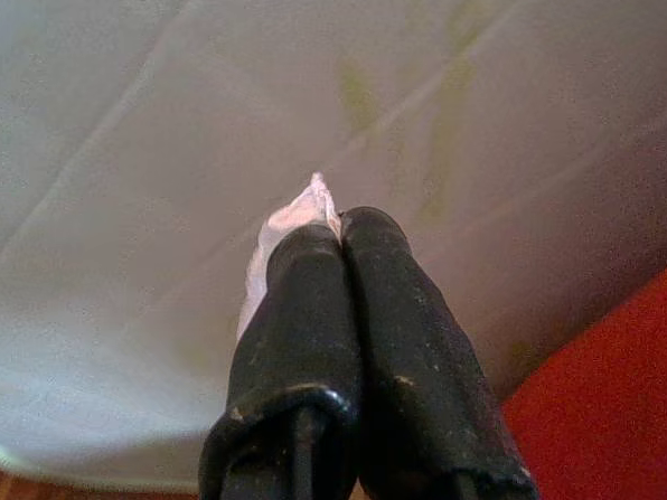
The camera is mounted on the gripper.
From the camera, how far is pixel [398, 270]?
~7.0 centimeters.

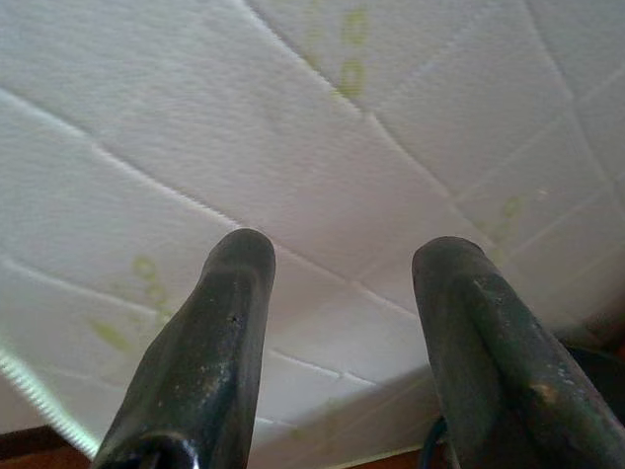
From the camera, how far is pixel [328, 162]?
~25.8 centimeters.

